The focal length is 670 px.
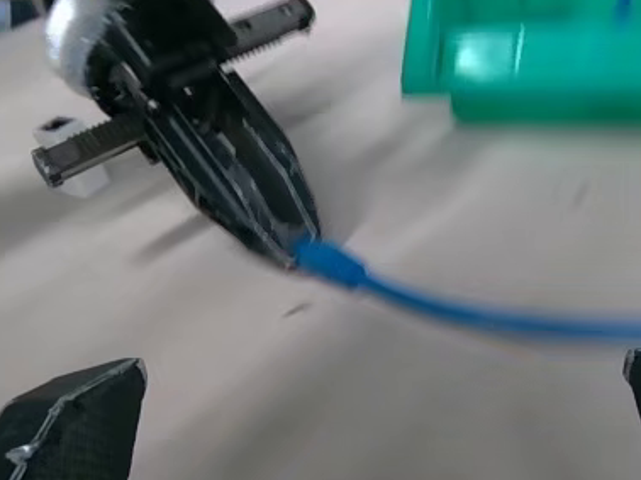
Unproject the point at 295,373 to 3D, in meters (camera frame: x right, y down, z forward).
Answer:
(-0.007, 0.038, 0.186)

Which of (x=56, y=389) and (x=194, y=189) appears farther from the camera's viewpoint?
(x=194, y=189)

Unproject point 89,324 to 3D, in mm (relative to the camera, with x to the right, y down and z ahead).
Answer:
(-80, 29, 229)

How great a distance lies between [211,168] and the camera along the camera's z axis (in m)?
0.23

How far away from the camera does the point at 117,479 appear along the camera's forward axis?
87 millimetres

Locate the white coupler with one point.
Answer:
[85,184]

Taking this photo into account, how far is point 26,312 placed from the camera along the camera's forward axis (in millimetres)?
247

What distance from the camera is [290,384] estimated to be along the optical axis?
0.18m

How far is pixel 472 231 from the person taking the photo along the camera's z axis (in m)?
0.22

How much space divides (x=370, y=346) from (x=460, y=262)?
43 millimetres

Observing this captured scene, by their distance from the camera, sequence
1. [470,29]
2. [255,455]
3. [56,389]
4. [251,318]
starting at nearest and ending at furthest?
[56,389]
[255,455]
[251,318]
[470,29]

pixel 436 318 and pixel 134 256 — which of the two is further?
pixel 134 256

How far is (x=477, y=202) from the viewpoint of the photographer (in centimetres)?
23.3

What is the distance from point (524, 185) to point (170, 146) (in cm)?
12.5

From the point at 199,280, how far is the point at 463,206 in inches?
3.76

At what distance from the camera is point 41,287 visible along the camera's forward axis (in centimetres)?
25.9

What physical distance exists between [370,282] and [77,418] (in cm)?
14.2

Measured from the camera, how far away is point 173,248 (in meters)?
0.26
